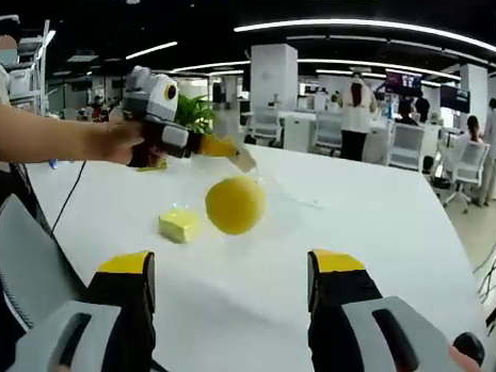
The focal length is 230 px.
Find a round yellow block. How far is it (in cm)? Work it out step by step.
Location: (236, 201)
Endpoints: (215, 224), (256, 183)
Apparent size = sqrt((256 - 215)^2 + (224 - 183)^2) = 58 px
Real size ≈ 7.4 cm
Distance = focal length * real size / apparent size = 230 * 7.4 / 58 = 29.3 cm
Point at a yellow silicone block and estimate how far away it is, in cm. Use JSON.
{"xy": [179, 225], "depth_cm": 46.7}
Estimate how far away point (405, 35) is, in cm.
336.0
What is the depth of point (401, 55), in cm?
456.9
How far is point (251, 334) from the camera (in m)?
0.25
